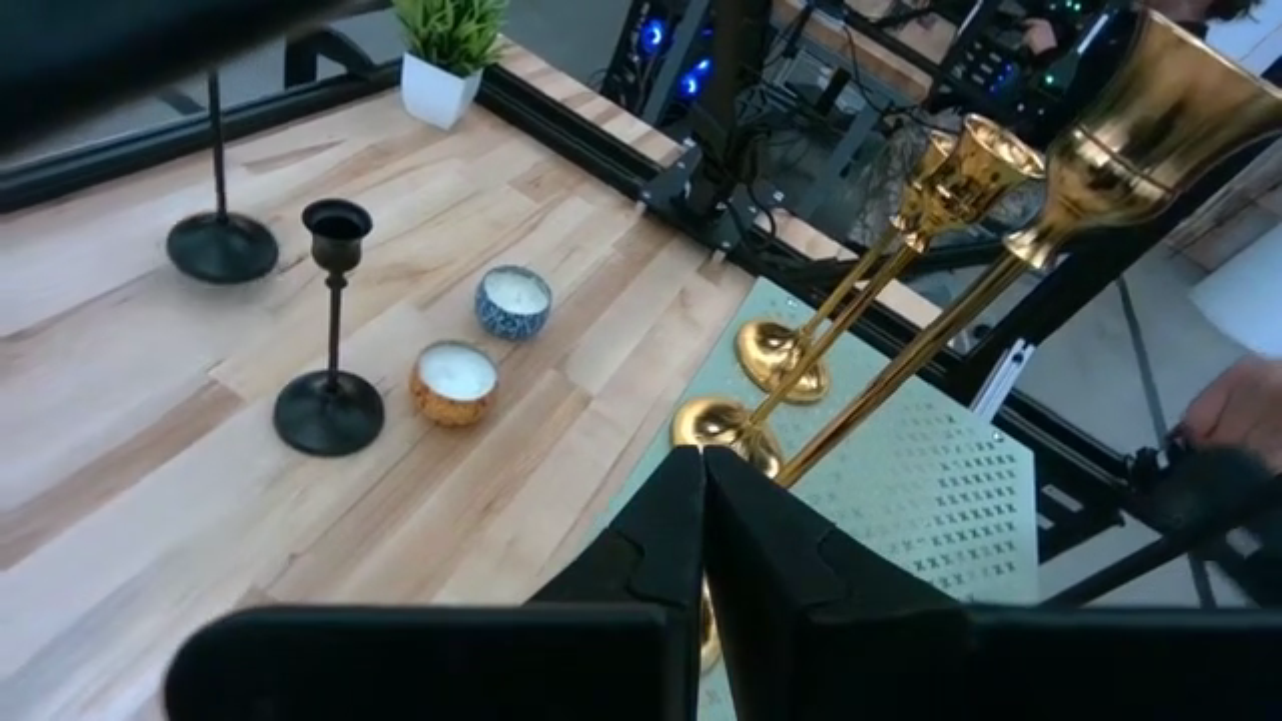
Prompt: Left or right: in which direction does the gold holder near <1182, 109> need to move to be horizontally centred, with the camera kept still?
Response: Left

Prompt: Looking at this image, is the small blue tealight cup narrow enough for a gripper whose fingers open to 3.4 cm?
Response: No

Prompt: Is the gold holder near <1182, 109> to the left or right of the stand near <221, 247> in the image?
Response: Right

